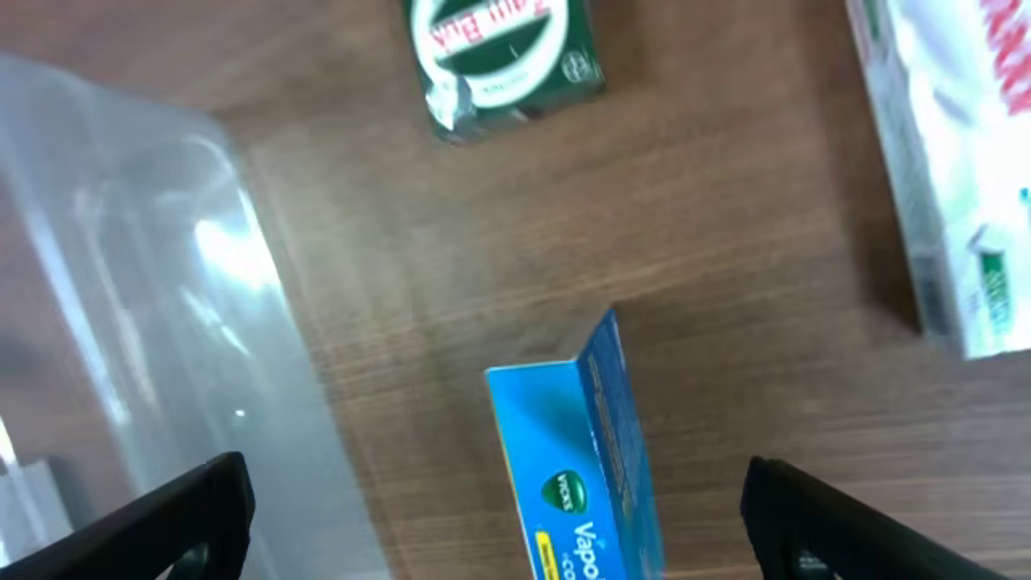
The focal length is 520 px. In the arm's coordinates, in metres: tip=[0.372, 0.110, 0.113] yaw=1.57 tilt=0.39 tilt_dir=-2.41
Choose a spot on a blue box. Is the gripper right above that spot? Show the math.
Blue box: at (559, 393)
Spot straight below the gripper: (553, 403)
Gap right in the picture ≈ 0.002 m
Gap up in the picture ≈ 0.003 m
Picture right, in the arm's axes = (cos(yaw), sin(yaw)) = (cos(1.57), sin(1.57)) = (0.001, 1.000)
Picture up, in the arm's axes = (-sin(yaw), cos(yaw)) = (-1.000, 0.001)
Move = gap right × picture right + gap up × picture up = 0.002 × (0.001, 1.000) + 0.003 × (-1.000, 0.001) = (-0.003, 0.002) m
New position = tip + move = (0.372, 0.110) + (-0.003, 0.002) = (0.369, 0.112) m
Length of the move = √((-0.003)² + 0.002²) = 0.004 m
Lined up (within 0.02 m)? 0.004 < 0.02, so yes
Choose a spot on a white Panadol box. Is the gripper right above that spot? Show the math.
White Panadol box: at (943, 47)
Spot straight below the gripper: (553, 403)
Gap right in the picture ≈ 0.099 m
Gap up in the picture ≈ 0.094 m
Picture right, in the arm's axes = (cos(yaw), sin(yaw)) = (cos(1.57), sin(1.57)) = (0.001, 1.000)
Picture up, in the arm's axes = (-sin(yaw), cos(yaw)) = (-1.000, 0.001)
Move = gap right × picture right + gap up × picture up = 0.099 × (0.001, 1.000) + 0.094 × (-1.000, 0.001) = (-0.094, 0.099) m
New position = tip + move = (0.372, 0.110) + (-0.094, 0.099) = (0.278, 0.209) m
Length of the move = √((-0.094)² + 0.099²) = 0.137 m
Lined up (within 0.02 m)? 0.137 ≥ 0.02, so no
